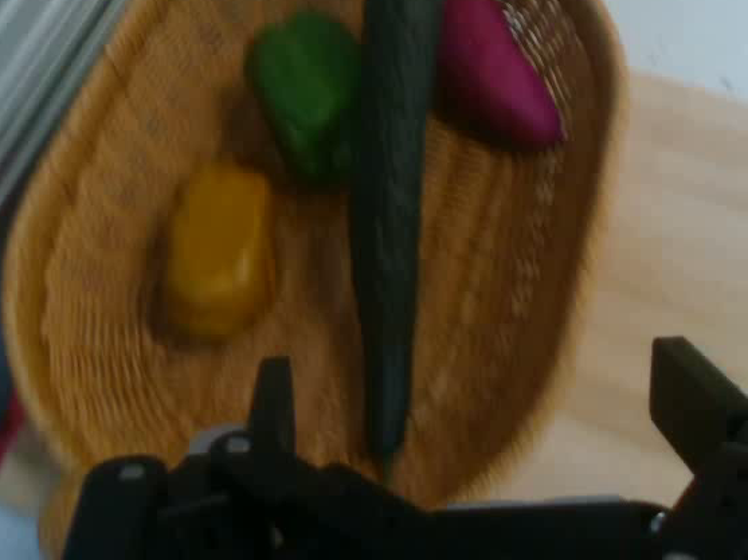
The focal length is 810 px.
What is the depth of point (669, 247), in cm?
43.7
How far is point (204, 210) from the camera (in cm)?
39.5
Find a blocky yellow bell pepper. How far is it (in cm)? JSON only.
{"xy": [218, 250], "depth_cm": 38.5}
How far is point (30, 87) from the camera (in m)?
0.51
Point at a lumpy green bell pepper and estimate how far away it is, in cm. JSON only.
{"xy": [306, 89], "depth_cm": 41.0}
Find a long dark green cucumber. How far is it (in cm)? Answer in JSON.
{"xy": [395, 169], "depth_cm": 37.1}
